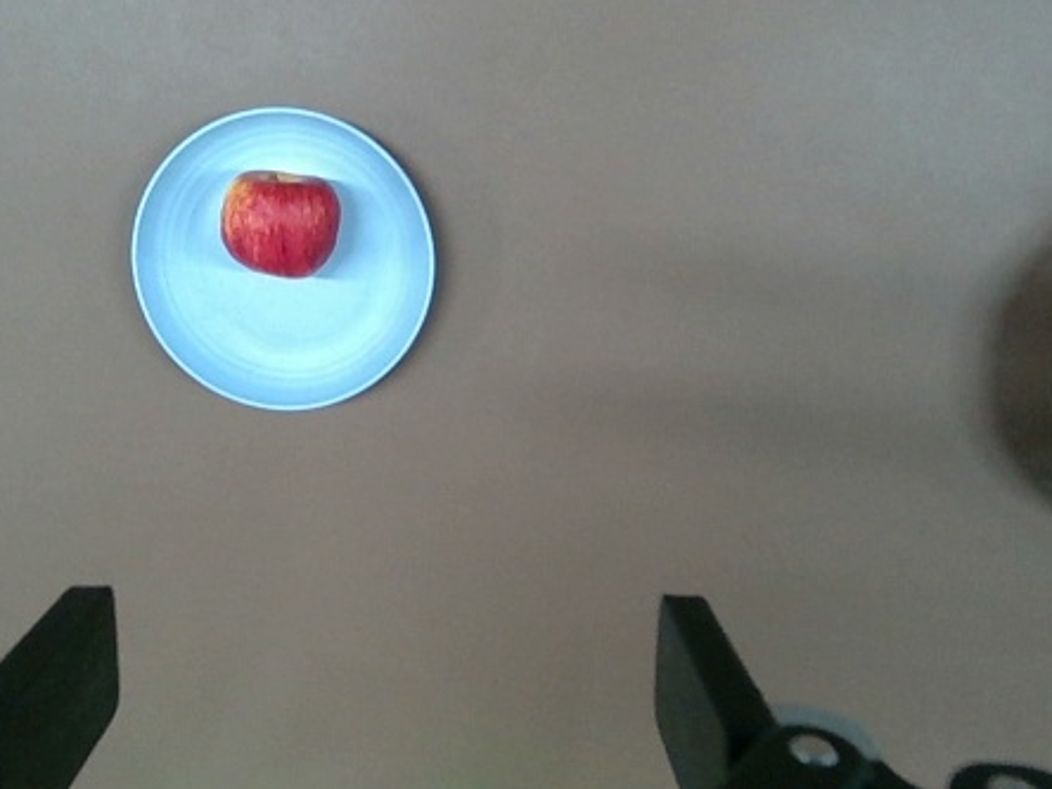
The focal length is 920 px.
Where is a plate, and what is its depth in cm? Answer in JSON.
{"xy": [266, 340], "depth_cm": 62.6}
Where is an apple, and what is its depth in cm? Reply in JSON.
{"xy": [283, 219], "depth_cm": 54.6}
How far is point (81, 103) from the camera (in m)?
0.61
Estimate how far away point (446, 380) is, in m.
0.64
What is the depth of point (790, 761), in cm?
10.3
